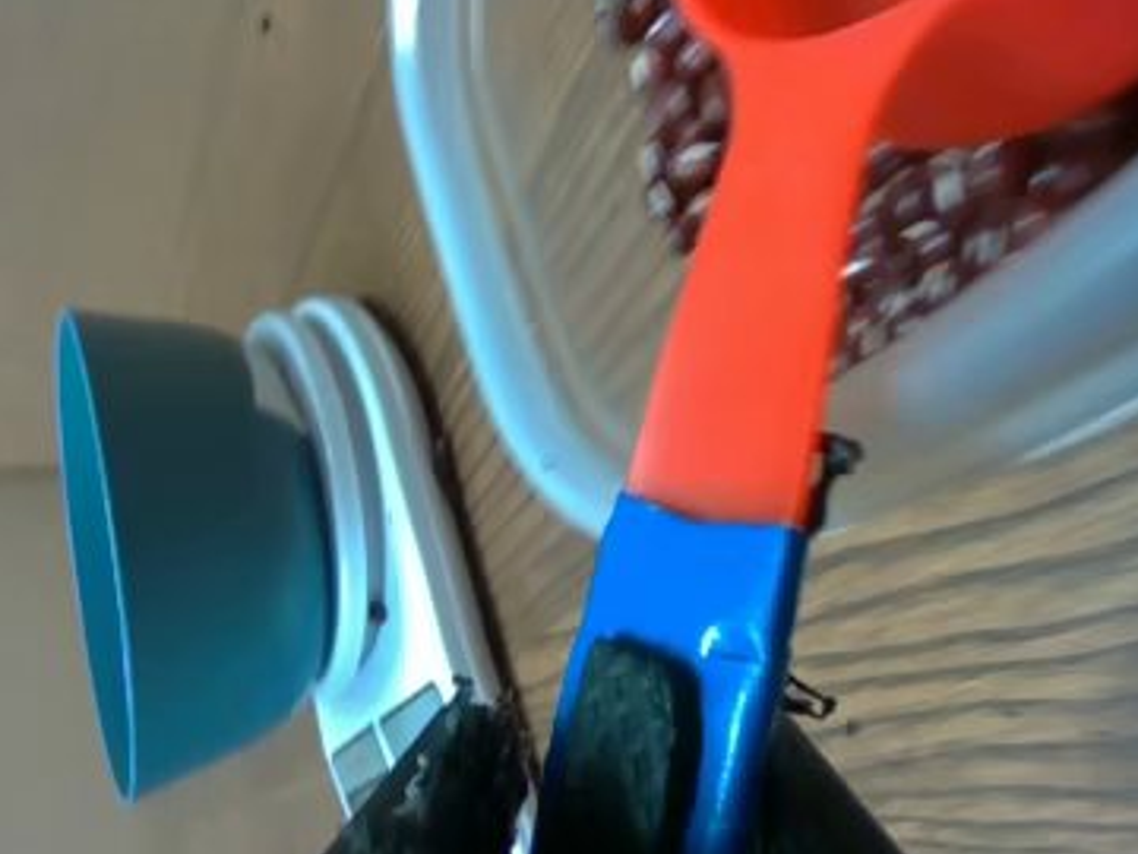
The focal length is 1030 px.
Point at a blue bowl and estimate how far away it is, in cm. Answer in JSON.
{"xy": [191, 482], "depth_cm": 29.7}
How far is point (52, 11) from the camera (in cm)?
51.1
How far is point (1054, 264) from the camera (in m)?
0.07
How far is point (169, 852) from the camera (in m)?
1.01
